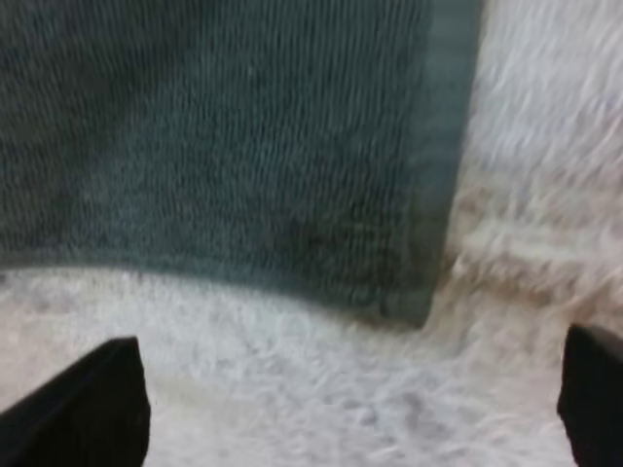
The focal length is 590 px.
Estimate the extra distance from the camera to the spot at <58, 188> compared with the spot at <400, 327>. (in millimetres) approx. 35 millimetres
Less than 300 millimetres from the camera: is that where the spot at <608, 143> is? (Y/N) Y
the depth at the spot at <54, 146>? (in millimetres) approx. 198 millimetres
If I drew a straight line from the spot at <54, 146> to the spot at <608, 143>, how long would it be? (in millimetres) approx. 166 millimetres
The spot at <399, 92> and the spot at <400, 327>: distance? (in millimetres) approx. 64 millimetres
Report the depth value at the spot at <409, 110>. (in millimetres) approx. 153 millimetres
Compute the depth of the spot at <274, 121> in camera coordinates. (in millimetres) approx. 167 millimetres
How much distance lies between the spot at <274, 121> and the spot at <409, 110>, point to point? (in millimetres) approx. 39 millimetres
